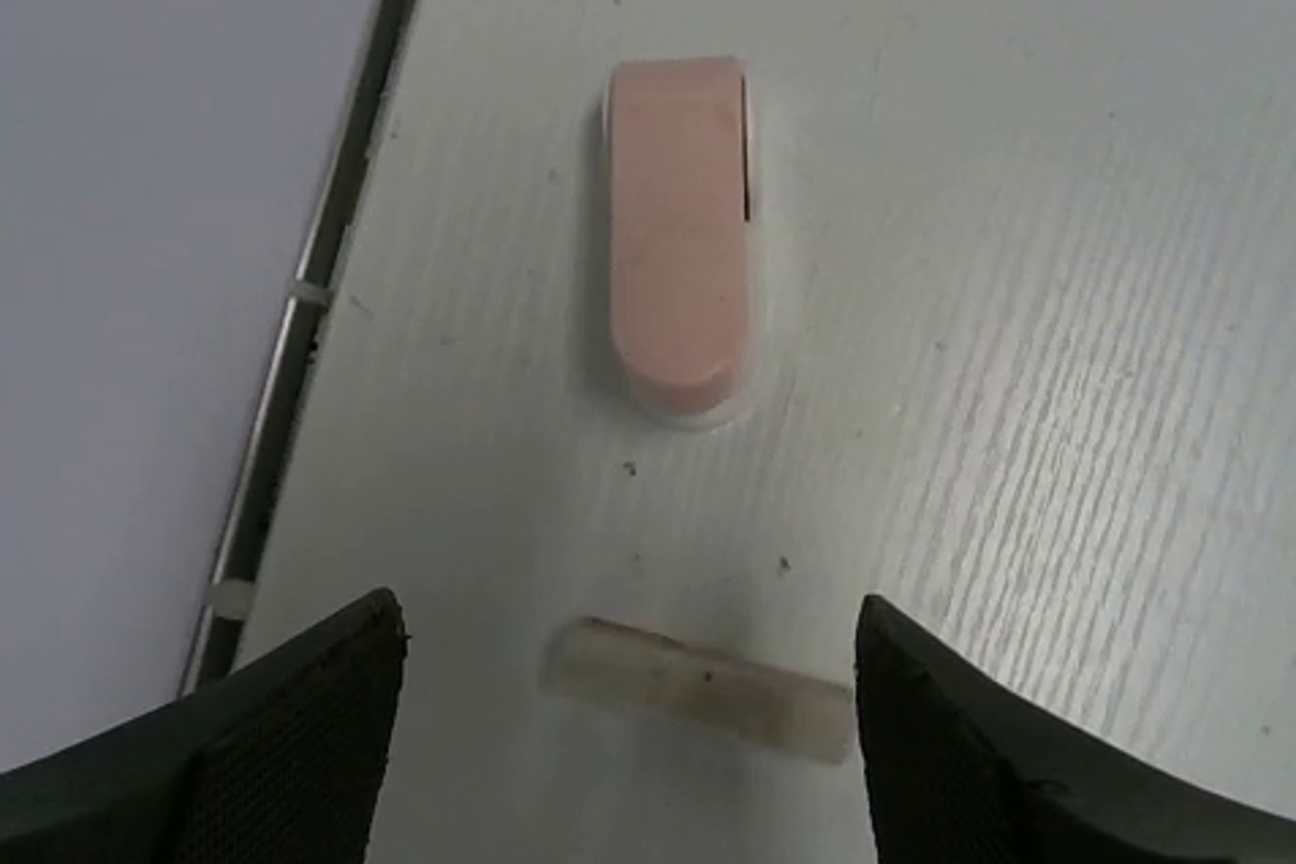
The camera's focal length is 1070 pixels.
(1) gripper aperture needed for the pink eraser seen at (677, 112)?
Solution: Around 0.8 inches
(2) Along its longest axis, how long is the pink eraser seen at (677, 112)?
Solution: Around 2.4 inches
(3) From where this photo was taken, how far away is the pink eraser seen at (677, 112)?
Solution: Around 6.9 inches
